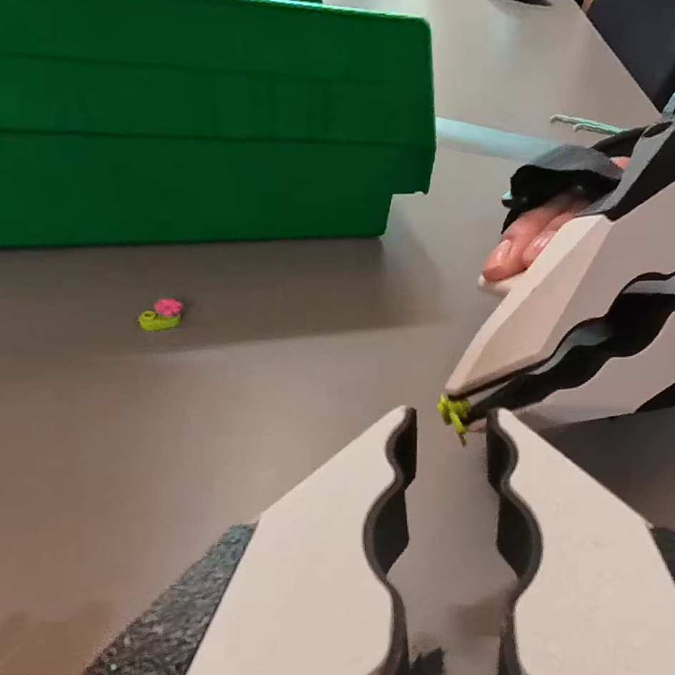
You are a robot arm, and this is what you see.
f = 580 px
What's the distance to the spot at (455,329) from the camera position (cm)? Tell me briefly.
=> From the lens, the spot at (455,329) is about 28.0 cm away.
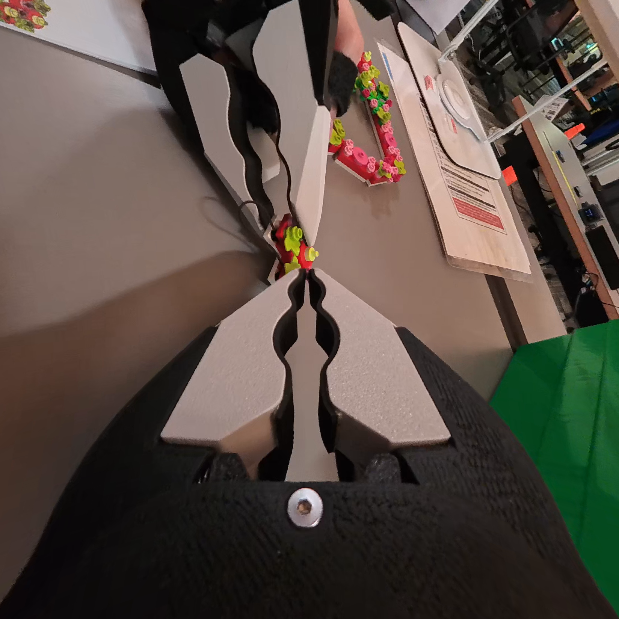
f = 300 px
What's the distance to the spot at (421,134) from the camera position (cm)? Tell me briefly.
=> From the lens, the spot at (421,134) is about 34.2 cm away.
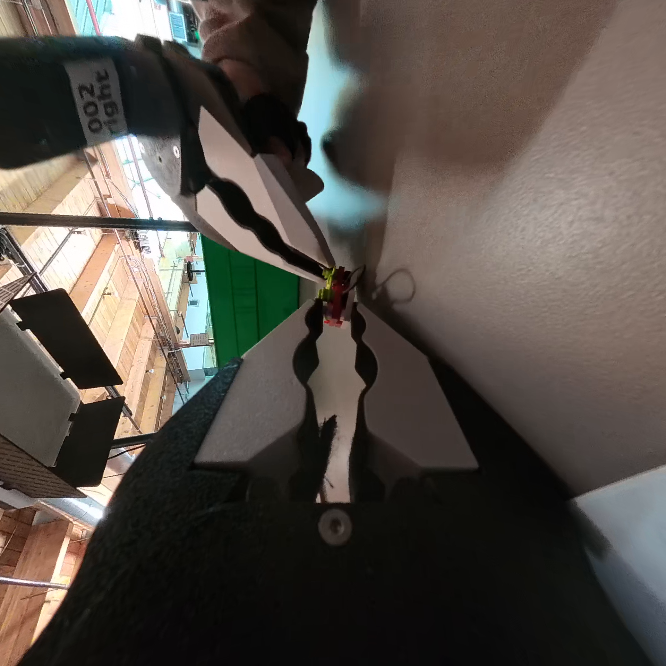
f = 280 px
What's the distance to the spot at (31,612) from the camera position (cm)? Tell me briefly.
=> From the lens, the spot at (31,612) is about 286.7 cm away.
